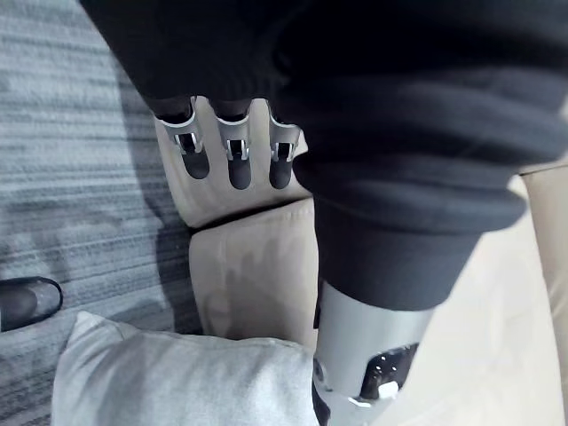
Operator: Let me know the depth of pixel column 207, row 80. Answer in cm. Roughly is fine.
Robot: ~8 centimeters
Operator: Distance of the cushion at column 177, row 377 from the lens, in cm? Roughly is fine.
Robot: ~25 centimeters
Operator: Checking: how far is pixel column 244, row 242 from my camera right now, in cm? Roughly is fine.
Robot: ~36 centimeters
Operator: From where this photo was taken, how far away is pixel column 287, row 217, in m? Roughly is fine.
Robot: ~0.31 meters
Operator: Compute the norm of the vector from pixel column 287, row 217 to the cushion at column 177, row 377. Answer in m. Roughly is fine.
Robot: ~0.19 meters
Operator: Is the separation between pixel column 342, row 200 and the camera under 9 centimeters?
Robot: Yes
